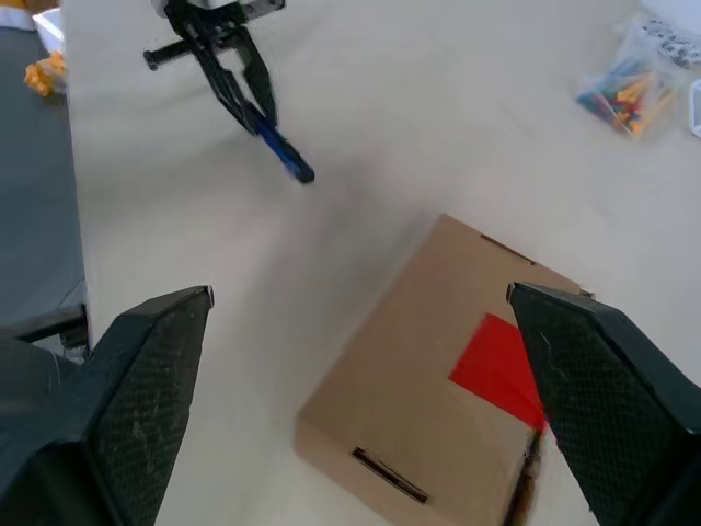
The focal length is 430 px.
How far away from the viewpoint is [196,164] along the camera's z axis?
33.3cm

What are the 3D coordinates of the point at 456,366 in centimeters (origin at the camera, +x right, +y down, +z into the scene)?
(5.0, 4.7, 19.5)

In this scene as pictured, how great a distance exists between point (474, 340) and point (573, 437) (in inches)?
5.03

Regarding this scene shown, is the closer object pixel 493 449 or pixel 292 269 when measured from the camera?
pixel 493 449

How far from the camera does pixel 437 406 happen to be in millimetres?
184

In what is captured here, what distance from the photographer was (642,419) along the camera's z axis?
0.197 ft

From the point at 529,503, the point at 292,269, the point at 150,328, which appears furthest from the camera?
the point at 292,269

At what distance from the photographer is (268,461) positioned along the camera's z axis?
0.733 feet

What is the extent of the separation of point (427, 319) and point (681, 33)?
0.597 meters

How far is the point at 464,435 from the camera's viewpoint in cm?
17.7

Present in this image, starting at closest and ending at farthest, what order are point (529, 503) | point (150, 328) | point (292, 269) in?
point (150, 328) → point (529, 503) → point (292, 269)

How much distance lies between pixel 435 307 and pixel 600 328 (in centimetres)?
14.3

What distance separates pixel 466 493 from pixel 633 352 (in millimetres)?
125

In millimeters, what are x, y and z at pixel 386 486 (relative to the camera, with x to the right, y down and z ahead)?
(17, 89, 172)

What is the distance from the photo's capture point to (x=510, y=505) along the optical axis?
0.535ft

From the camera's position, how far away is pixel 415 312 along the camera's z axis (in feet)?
0.688

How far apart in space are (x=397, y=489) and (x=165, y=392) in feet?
0.409

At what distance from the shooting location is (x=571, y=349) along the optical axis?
7.7 cm

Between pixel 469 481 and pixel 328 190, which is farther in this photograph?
pixel 328 190

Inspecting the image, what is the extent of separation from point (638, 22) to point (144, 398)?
72.5cm

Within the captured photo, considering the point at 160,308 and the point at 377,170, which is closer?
the point at 160,308

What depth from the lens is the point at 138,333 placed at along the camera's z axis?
0.069m

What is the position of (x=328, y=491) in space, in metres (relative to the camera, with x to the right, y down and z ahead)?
(-0.008, 0.116, 0.218)
